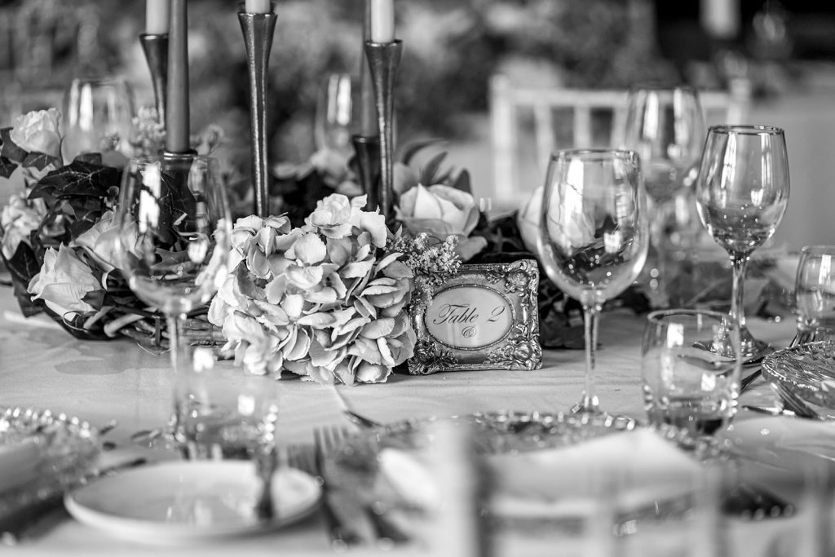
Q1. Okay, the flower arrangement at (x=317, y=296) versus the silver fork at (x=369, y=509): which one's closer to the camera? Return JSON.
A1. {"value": "silver fork"}

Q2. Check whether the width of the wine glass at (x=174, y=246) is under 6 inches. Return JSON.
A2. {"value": true}

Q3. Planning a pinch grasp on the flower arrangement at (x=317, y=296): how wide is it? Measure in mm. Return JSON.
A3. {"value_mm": 152}

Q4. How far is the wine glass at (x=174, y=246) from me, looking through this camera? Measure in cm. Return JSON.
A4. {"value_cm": 119.9}

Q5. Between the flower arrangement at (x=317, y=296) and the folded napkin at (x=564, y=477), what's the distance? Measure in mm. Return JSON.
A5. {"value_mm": 321}

